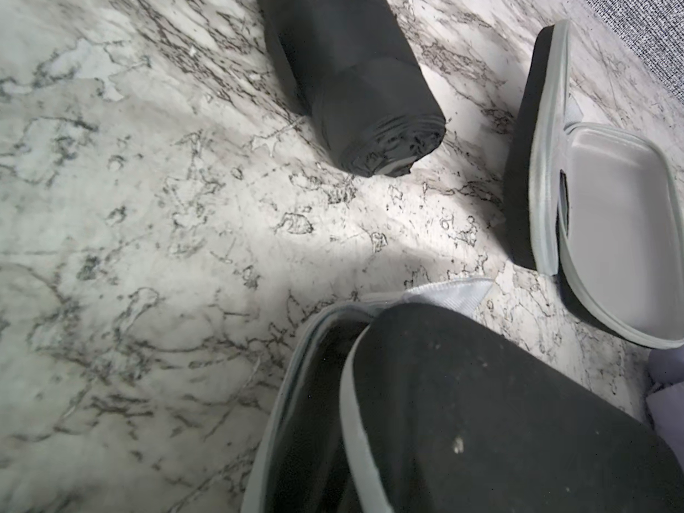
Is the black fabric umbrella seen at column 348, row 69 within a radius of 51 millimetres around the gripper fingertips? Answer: no
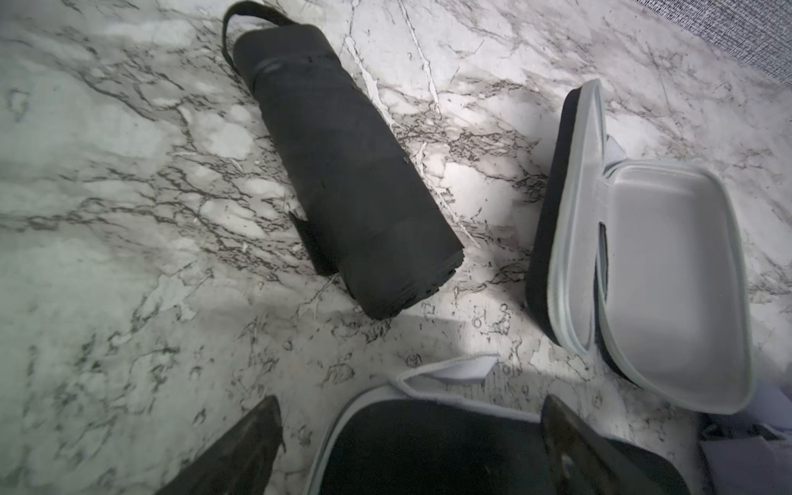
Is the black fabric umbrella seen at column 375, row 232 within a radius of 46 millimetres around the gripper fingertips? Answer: no
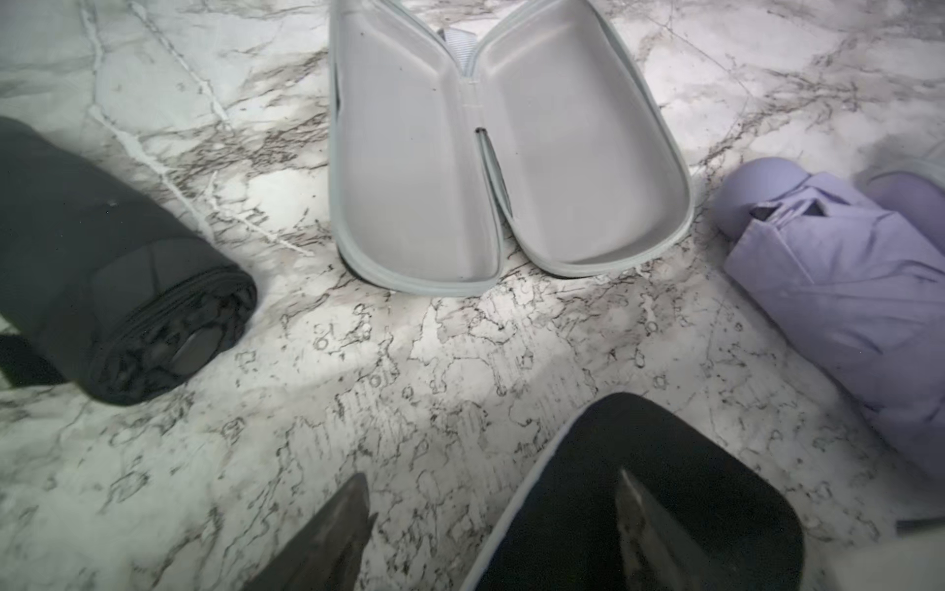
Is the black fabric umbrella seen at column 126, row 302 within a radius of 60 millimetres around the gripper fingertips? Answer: no
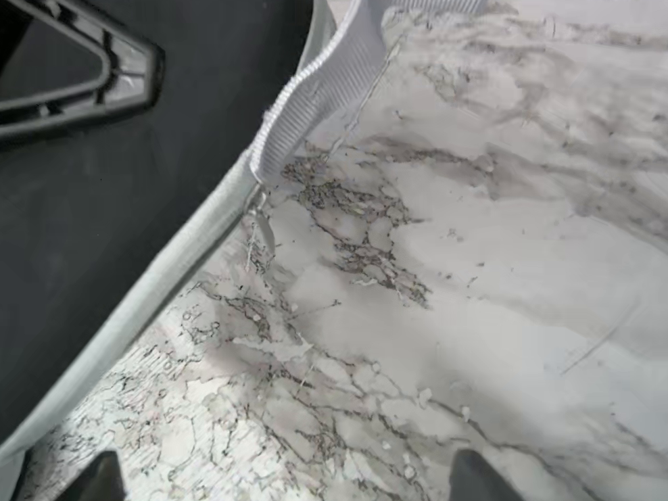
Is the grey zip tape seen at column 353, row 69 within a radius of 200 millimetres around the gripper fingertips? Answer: yes
